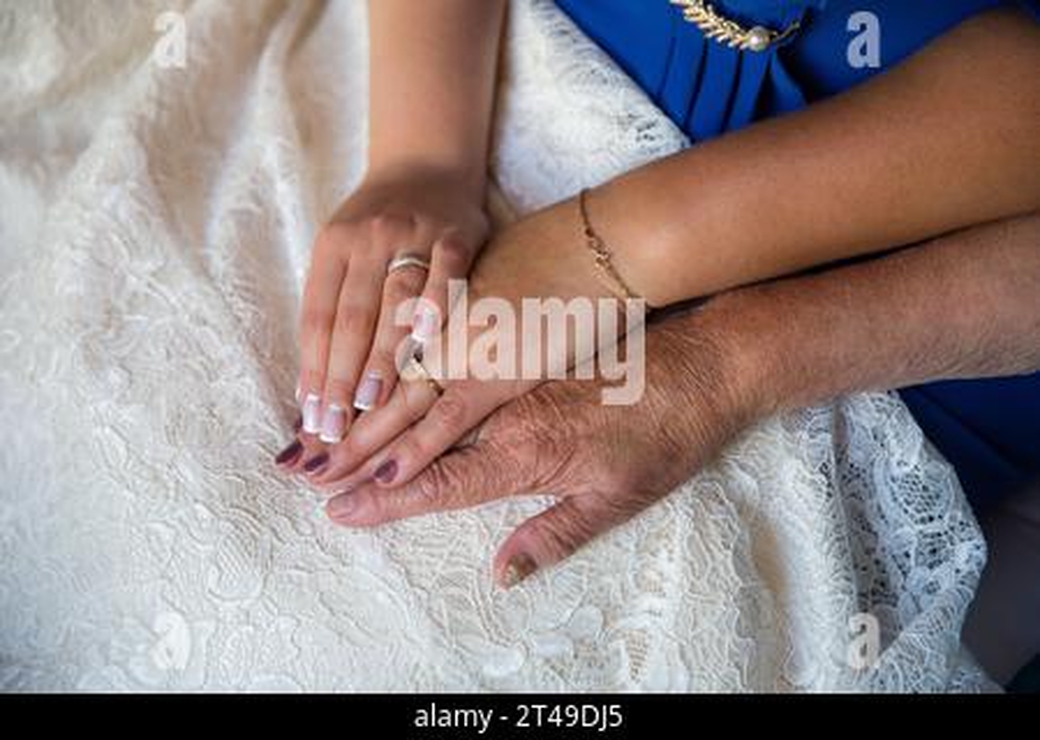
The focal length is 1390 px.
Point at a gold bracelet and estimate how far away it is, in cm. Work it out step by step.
Position in the image: (602, 250)
Endpoints: (578, 195), (627, 299)
Span in the image = √((627 − 578)² + (299 − 195)²) = 115 px
Real span ≈ 5.1 cm
Distance = focal length × real span ÷ span in the image = 1390 × 5.1 ÷ 115 = 61.6 cm
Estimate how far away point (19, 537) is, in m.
0.586
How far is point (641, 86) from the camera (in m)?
0.673
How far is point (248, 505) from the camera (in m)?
0.577
